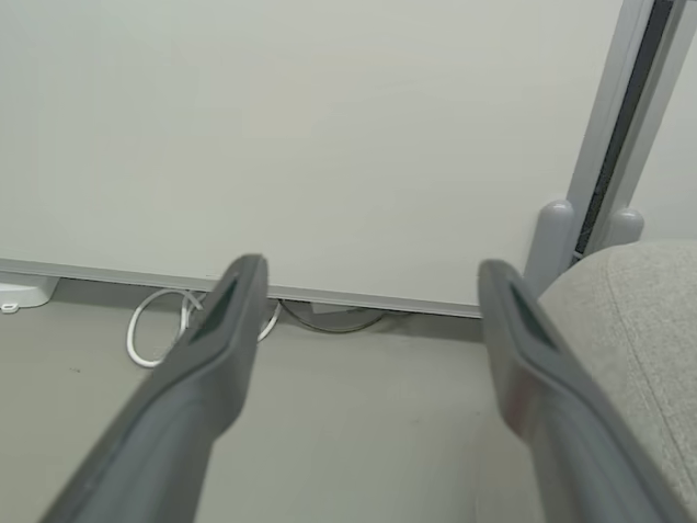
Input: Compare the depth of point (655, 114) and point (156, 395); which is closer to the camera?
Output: point (156, 395)
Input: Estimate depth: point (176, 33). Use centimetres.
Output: 54.9
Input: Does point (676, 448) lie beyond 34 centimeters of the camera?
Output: no
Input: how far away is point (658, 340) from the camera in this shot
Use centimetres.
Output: 26.2
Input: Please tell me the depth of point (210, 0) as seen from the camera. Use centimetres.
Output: 52.7
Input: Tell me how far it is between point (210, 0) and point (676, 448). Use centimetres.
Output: 53.2
